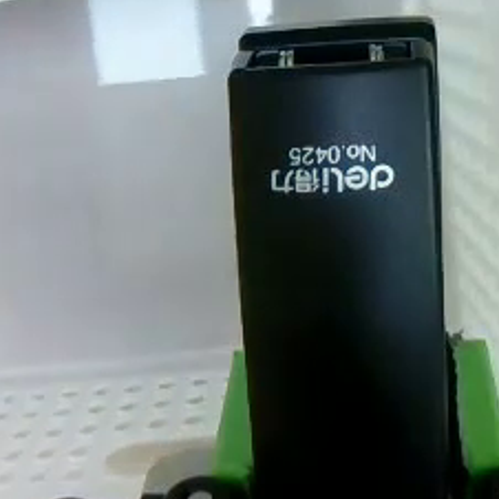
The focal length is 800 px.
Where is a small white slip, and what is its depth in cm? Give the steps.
Location: (144, 34)
Edge pixels: (93, 33), (198, 22)
Size in pixels = √((198 - 93)² + (33 - 22)²) = 106 px
Actual size ≈ 3.6 cm
Depth = focal length × actual size / size in pixels = 800 × 3.6 / 106 = 27.2 cm
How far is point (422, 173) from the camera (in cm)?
10.1
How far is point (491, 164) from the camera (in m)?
0.21
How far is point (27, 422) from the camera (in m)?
0.26
